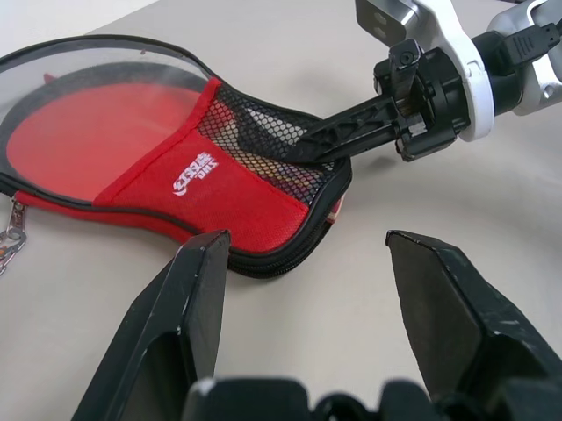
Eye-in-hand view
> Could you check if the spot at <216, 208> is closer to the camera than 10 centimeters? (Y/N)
N.
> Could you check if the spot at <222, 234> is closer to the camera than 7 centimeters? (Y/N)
N.
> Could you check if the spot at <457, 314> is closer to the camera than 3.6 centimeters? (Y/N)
N.
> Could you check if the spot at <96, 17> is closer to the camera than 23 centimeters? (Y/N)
N.
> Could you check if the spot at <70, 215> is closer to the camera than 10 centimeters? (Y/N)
N.
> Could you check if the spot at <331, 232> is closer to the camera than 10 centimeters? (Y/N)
N.
